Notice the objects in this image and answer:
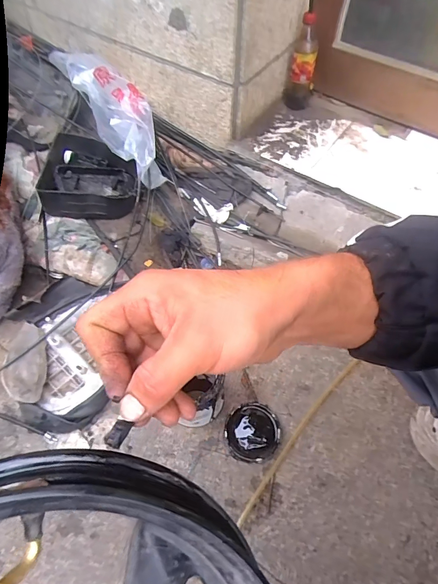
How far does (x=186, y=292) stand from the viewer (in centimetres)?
21.4

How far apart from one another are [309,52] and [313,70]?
0.042m

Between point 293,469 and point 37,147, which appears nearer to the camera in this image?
point 293,469

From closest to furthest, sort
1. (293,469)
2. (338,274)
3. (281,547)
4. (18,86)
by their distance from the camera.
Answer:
1. (338,274)
2. (281,547)
3. (293,469)
4. (18,86)

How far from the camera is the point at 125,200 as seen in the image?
84.9 centimetres

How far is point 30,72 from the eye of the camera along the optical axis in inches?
38.72

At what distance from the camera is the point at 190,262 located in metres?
0.848

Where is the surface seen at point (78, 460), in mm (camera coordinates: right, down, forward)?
(-80, 96, 215)

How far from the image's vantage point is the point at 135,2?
0.821m

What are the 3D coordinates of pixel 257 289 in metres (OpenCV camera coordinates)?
(0.022, -0.002, 0.216)

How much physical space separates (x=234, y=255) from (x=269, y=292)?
625 mm

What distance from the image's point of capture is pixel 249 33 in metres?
0.755

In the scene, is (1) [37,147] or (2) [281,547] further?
(1) [37,147]

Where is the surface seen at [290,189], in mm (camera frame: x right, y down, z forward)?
(169, -244, 892)

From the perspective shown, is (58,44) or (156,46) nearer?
(156,46)

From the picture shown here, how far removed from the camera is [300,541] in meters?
0.574

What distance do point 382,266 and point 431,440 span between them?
20.13 inches

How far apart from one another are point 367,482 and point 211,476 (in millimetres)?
258

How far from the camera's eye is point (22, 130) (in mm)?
898

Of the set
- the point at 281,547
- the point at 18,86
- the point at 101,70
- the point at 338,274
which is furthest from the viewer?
the point at 18,86

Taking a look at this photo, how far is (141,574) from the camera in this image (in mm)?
202

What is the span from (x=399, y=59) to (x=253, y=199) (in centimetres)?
49.0

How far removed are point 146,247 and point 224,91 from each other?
397 millimetres
